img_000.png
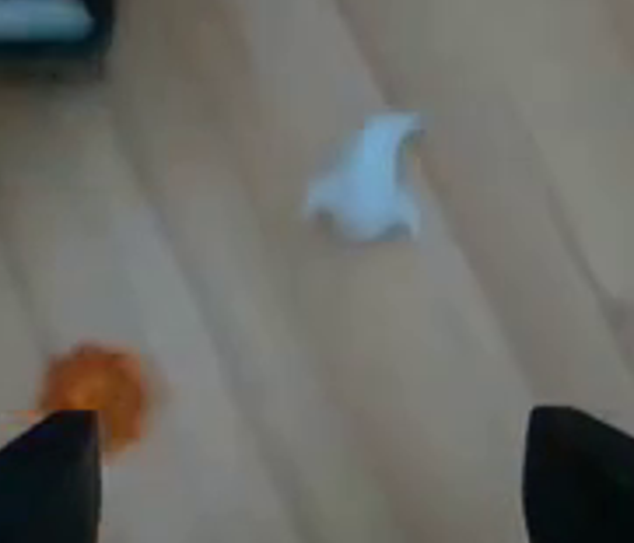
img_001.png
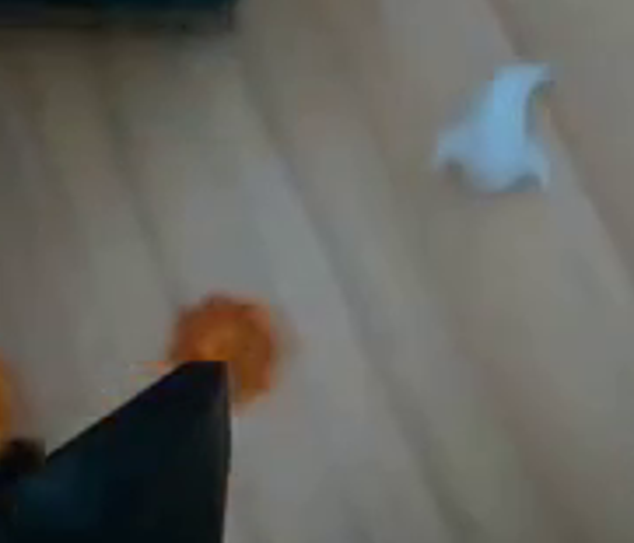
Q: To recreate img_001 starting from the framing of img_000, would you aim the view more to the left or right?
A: left
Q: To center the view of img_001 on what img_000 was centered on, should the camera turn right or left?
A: right
